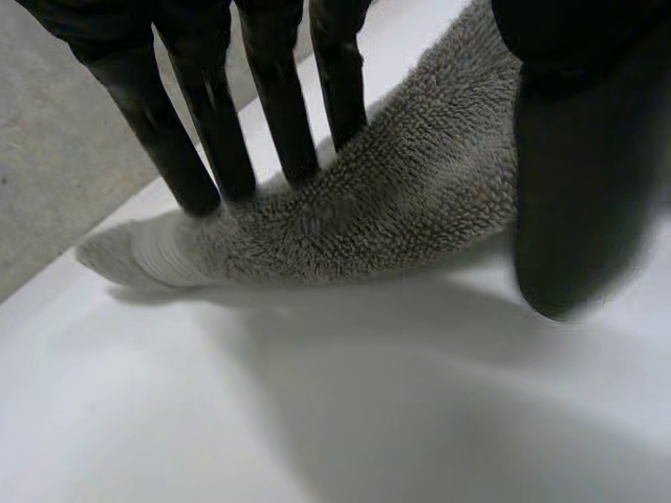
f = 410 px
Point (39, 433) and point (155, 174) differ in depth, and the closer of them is point (39, 433).
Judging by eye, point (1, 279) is 47 cm from the camera.
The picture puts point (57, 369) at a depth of 29 cm.
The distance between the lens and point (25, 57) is 45 cm.
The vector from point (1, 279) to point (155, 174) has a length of 21 cm.
